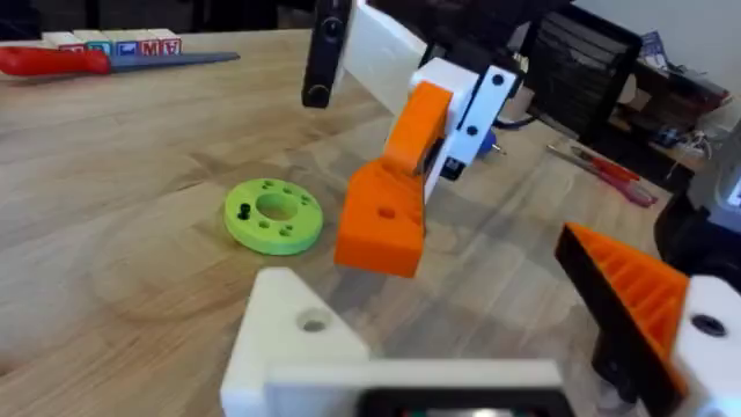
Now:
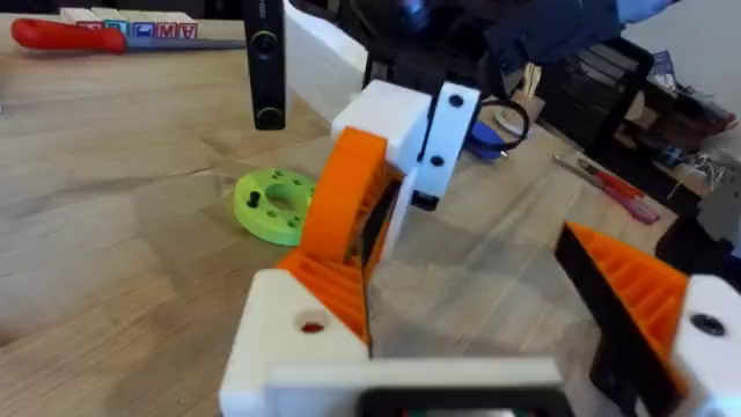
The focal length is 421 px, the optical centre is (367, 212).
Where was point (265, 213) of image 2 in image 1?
[257, 225]
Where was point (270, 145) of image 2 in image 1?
[260, 155]
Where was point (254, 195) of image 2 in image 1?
[244, 207]
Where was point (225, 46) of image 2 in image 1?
[209, 60]
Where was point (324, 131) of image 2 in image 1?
[314, 134]
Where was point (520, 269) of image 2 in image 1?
[517, 262]
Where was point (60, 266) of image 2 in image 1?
[53, 293]
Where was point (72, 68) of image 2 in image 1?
[57, 93]
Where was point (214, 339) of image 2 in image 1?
[211, 355]
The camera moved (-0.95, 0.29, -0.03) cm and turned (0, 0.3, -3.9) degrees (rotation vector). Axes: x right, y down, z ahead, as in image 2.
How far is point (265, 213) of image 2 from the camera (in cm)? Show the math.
Match in image 1: (257, 225)
Lens distortion: small
With the camera's turn undone = (257, 225) rotated by (0, -0.3, 3.9) degrees = (254, 217)
Parallax in x = 254 - 265 = -11 px
Pixels from centre = 254 - 367 = -113 px
Depth = (focal length * move right - pixels from centre * move ahead) / parallax = (421 * (-0.95) - (-113) * (-0.03)) / (-11) = (-399.95 - 3.39) / (-11) = -403.34 / (-11) = 36.7 cm
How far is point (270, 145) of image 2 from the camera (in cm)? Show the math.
Match in image 1: (260, 155)
Lens distortion: small
With the camera's turn undone = (260, 155) rotated by (0, -0.3, 3.9) degrees = (262, 148)
Parallax in x = 262 - 270 = -8 px, too small to triangulate
Estimated depth ≈ 47.2 cm
